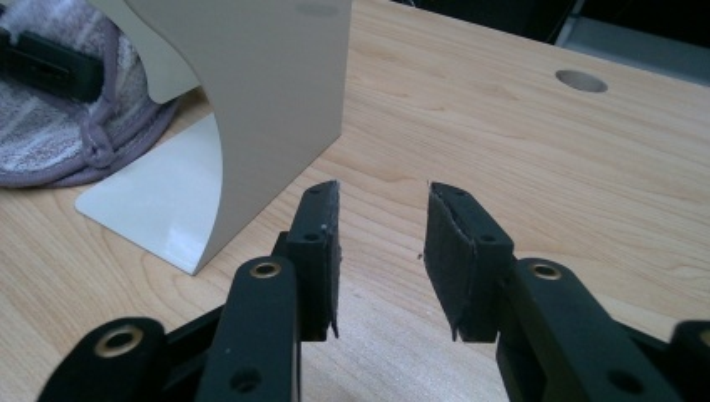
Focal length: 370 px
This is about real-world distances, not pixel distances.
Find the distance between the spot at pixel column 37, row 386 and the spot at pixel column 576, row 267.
Straight-line distance, the spot at pixel column 37, row 386 to the spot at pixel column 576, row 267: 23.4 centimeters.

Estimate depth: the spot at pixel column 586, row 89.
Measured from the camera, the spot at pixel column 586, row 89 is 34.5 centimeters away.

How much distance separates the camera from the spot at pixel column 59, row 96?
The distance between the lens and the spot at pixel column 59, row 96 is 19.7 centimeters.

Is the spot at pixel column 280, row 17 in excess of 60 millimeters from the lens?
yep

